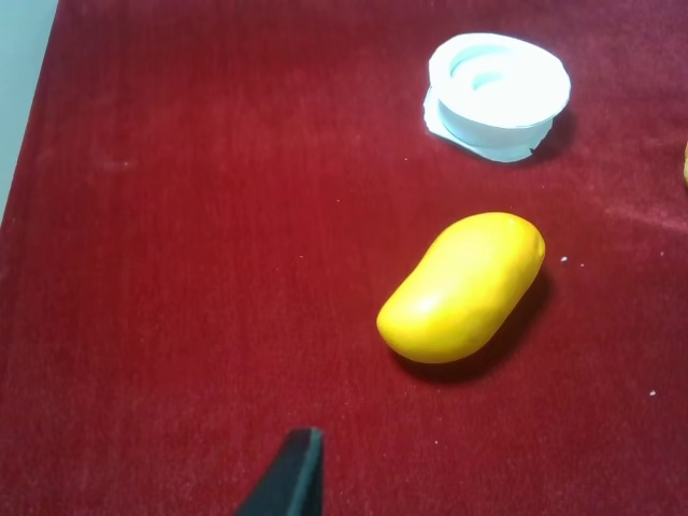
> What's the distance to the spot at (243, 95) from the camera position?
17.1 in.
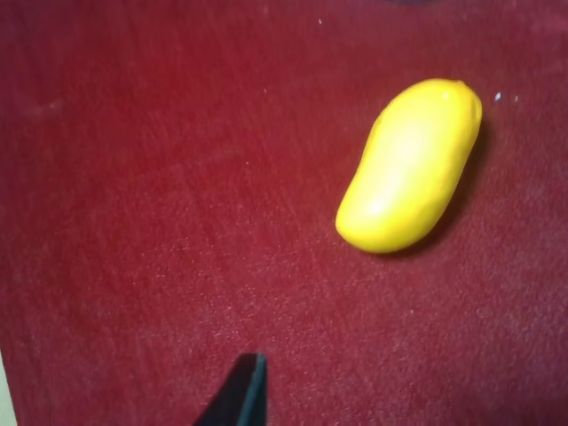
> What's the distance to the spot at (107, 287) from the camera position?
13.5 in.
